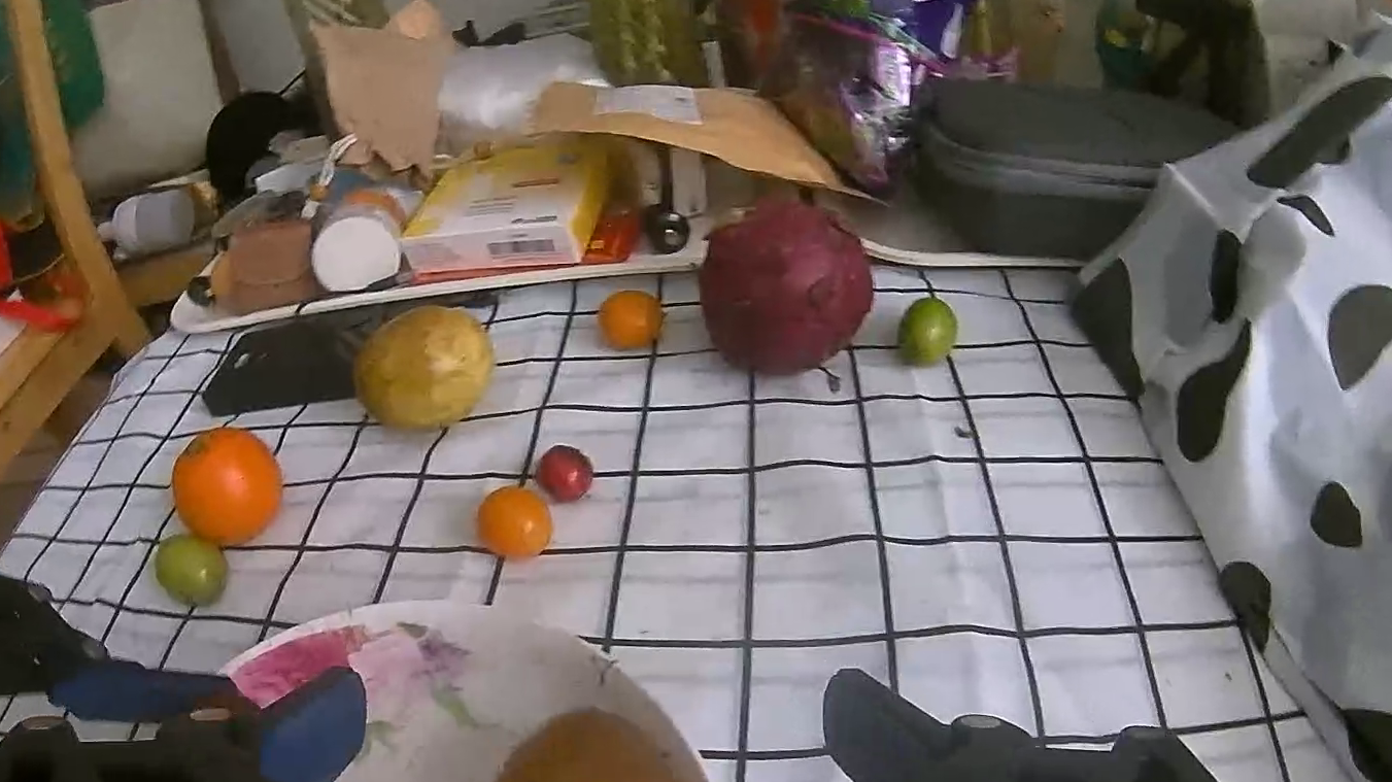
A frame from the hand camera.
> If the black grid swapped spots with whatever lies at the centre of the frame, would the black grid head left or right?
Left
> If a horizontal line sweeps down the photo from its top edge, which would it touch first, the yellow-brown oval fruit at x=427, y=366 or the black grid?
The yellow-brown oval fruit
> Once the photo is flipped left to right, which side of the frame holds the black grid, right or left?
Left
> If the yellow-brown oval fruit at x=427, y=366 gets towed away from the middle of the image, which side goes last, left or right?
Right
